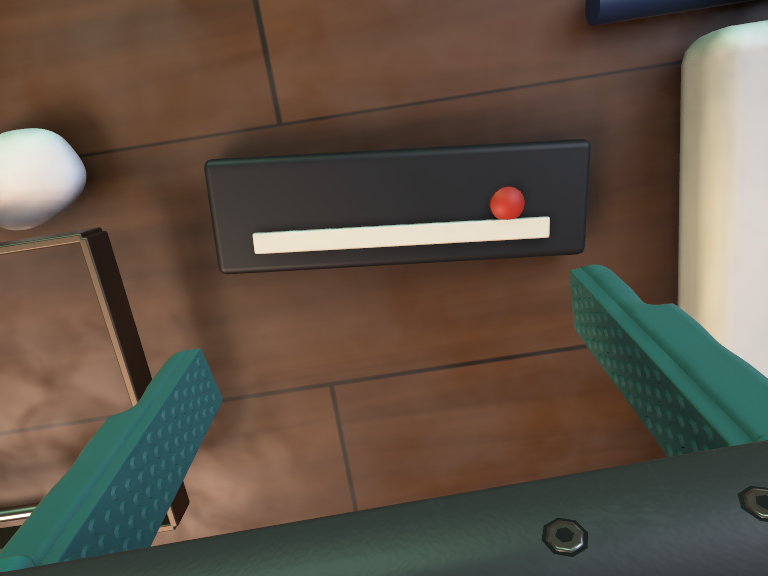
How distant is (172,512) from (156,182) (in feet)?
0.541

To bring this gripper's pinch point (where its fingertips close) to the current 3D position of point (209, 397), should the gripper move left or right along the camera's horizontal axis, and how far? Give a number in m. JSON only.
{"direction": "left", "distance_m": 0.053}

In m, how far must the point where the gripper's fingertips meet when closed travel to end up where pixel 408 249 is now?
0.096

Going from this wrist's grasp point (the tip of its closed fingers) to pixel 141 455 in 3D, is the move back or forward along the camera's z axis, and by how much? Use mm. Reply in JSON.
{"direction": "back", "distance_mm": 38}

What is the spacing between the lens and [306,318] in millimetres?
270

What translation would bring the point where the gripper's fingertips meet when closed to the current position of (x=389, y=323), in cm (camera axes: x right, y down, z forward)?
(0.2, 0.4, 12.1)

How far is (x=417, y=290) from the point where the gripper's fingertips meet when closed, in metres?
0.118

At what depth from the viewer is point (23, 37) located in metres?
0.230

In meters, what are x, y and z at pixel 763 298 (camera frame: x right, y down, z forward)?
(0.180, 0.005, 0.237)

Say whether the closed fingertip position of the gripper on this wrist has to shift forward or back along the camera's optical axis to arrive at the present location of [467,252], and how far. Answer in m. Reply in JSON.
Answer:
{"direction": "forward", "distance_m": 0.091}

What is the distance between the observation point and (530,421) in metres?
0.292

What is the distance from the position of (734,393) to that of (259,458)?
26.1cm

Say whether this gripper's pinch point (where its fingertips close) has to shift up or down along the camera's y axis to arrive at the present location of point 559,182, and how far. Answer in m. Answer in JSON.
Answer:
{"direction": "up", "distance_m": 0.065}

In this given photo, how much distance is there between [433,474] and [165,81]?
25.5cm

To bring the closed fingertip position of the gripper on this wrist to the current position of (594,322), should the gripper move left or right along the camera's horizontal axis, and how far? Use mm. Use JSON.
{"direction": "right", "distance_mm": 54}

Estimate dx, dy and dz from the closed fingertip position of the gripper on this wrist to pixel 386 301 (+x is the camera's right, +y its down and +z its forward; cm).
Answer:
(0.1, -0.8, 11.7)

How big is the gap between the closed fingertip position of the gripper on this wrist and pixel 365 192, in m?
0.101

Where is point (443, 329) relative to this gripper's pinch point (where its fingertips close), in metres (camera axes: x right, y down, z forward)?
(0.032, 0.008, 0.122)

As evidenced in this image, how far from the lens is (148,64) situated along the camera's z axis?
234mm

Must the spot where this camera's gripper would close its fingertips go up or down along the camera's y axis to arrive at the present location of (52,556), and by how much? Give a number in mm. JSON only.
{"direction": "down", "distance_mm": 32}
